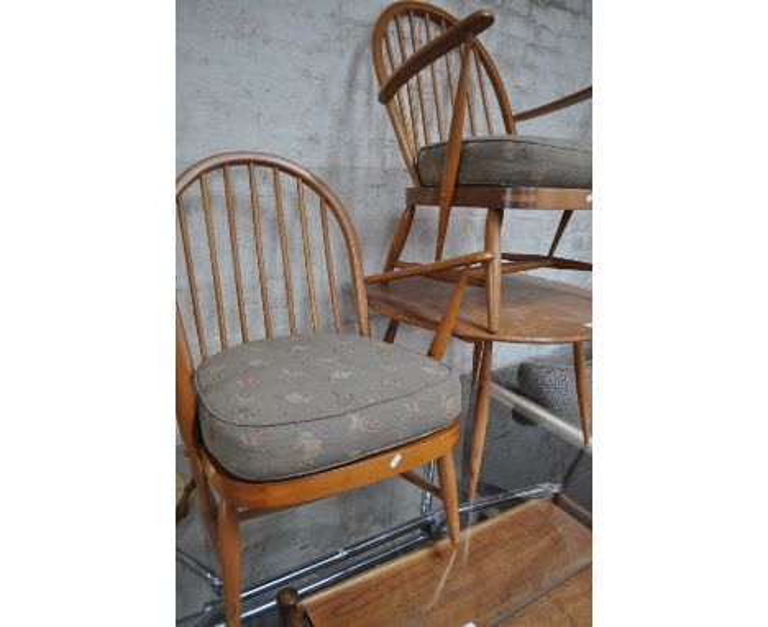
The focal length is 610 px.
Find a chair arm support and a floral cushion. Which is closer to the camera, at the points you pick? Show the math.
Chair arm support: at (430, 268), depth ≈ 119.6 cm
Floral cushion: at (319, 401), depth ≈ 95.4 cm
Compare the depths: 95.4 < 119.6
Answer: floral cushion
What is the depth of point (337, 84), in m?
1.615
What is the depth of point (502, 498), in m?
1.454
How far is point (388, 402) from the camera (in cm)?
97.7
